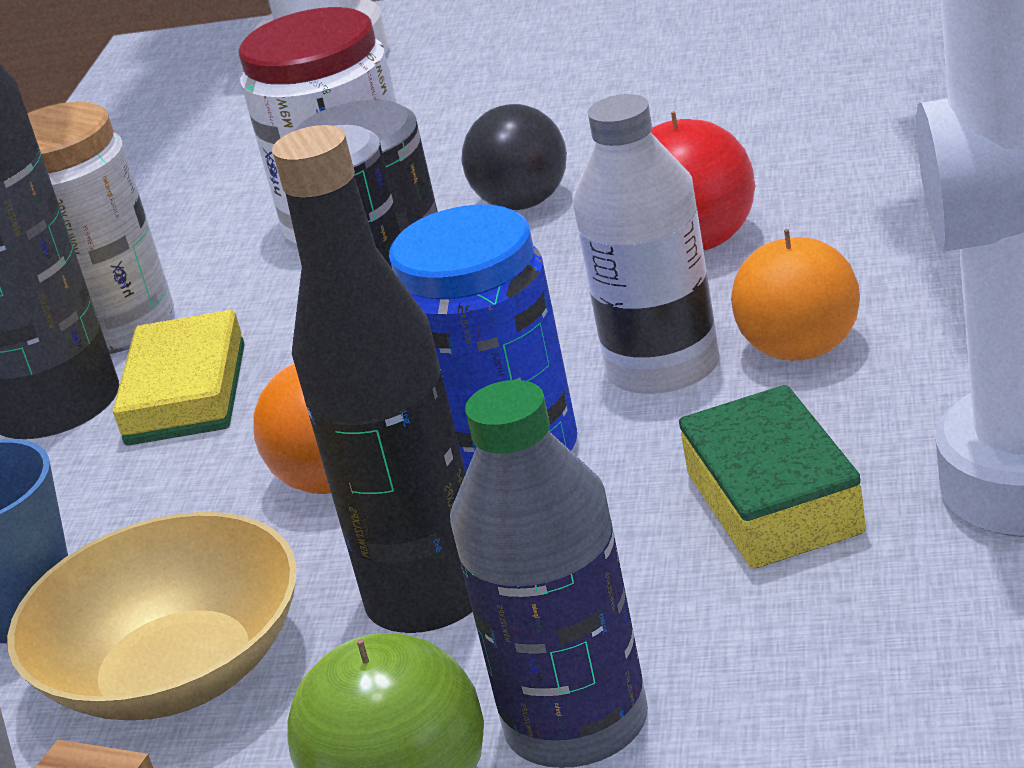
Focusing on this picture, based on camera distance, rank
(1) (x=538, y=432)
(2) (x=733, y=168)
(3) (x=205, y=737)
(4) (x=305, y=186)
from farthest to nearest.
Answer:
(2) (x=733, y=168) → (3) (x=205, y=737) → (4) (x=305, y=186) → (1) (x=538, y=432)

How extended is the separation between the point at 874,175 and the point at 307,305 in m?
0.473

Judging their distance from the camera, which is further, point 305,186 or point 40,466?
point 40,466

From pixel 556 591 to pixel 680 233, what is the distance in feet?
0.924

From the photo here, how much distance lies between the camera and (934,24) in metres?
1.354

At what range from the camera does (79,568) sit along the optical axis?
0.939m

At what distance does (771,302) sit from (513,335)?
0.143 meters

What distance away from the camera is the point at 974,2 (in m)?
0.765

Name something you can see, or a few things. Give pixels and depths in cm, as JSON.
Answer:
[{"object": "sponge", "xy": [180, 378], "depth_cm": 108.9}]

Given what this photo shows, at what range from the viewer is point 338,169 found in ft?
2.637

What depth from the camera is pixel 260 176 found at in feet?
4.428

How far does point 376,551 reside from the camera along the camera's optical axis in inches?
34.76

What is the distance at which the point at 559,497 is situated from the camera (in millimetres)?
757

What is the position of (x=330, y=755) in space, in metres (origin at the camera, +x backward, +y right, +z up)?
(-0.764, -0.069, -0.141)

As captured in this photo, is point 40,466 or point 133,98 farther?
point 133,98

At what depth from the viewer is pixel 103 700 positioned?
84.2 centimetres

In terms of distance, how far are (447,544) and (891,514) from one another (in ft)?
0.664

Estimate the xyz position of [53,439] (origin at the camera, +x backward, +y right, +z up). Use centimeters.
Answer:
(-110.8, -25.2, -3.1)
